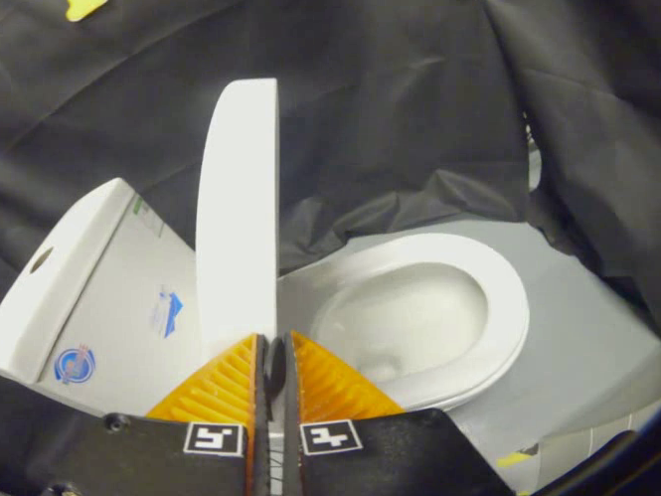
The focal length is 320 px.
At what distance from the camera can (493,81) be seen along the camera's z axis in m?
0.717

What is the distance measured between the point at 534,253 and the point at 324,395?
0.963 metres

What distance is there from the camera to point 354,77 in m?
0.778

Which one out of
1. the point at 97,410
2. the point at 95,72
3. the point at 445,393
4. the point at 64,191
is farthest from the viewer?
the point at 64,191

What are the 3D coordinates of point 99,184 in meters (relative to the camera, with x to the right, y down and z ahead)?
(-0.690, -0.204, 0.766)

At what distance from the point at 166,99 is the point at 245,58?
0.243 m

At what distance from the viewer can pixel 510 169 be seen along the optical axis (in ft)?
3.072

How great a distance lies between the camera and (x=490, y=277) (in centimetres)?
44.6

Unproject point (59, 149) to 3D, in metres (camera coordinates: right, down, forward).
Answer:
(-0.766, -0.302, 0.626)

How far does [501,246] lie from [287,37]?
0.912m

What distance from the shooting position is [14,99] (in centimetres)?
44.5

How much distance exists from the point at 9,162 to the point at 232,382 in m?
1.092

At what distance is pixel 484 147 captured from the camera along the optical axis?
91.3 cm

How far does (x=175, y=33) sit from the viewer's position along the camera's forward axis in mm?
530

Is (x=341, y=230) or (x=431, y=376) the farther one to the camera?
(x=341, y=230)

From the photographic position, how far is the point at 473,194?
3.394ft

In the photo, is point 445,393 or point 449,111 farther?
point 449,111
